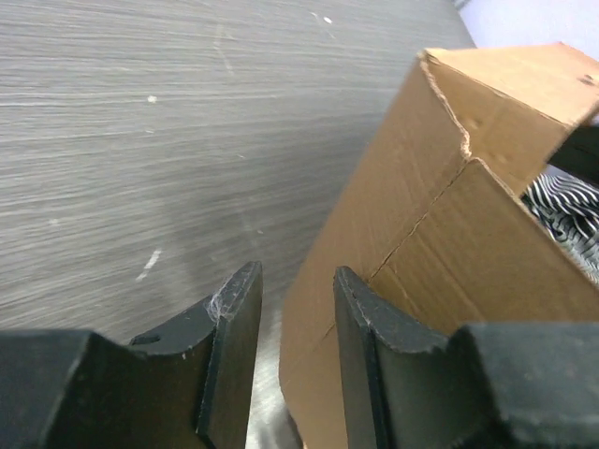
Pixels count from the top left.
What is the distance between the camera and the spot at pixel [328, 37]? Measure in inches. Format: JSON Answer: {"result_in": 16.3}
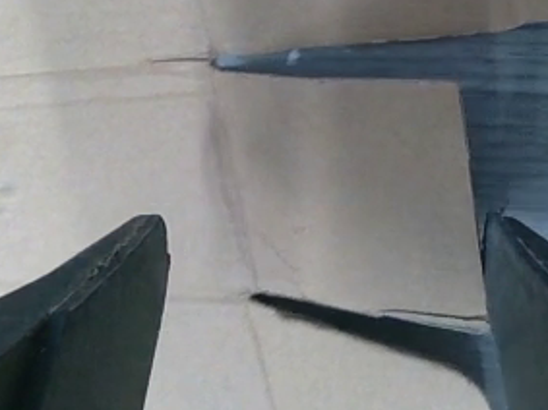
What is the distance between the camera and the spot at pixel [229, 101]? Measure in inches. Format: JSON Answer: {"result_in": 6.4}
